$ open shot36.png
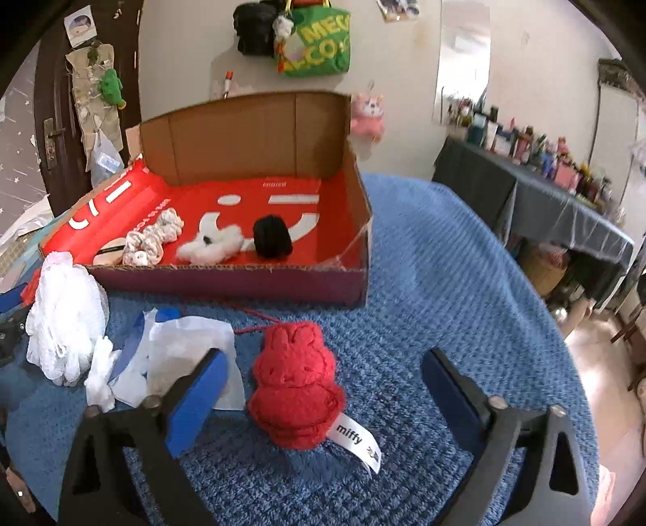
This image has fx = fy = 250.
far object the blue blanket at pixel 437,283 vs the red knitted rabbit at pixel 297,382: The blue blanket.
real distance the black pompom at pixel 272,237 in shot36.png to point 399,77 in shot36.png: 1224 mm.
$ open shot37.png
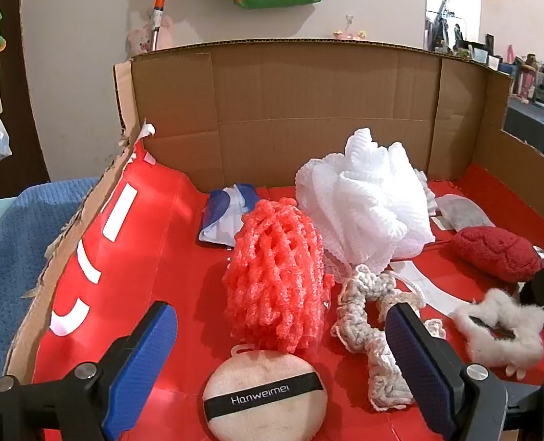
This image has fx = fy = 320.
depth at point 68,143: 1187 mm.
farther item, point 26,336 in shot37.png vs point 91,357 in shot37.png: Point 91,357 in shot37.png.
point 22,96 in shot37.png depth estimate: 973 mm.
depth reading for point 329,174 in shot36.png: 344 mm.
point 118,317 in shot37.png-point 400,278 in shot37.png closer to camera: Point 118,317 in shot37.png.
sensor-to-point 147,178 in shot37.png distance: 239 mm.
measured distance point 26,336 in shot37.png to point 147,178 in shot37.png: 172 mm.
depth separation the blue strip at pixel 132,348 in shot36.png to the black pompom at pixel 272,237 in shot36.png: 65 mm.
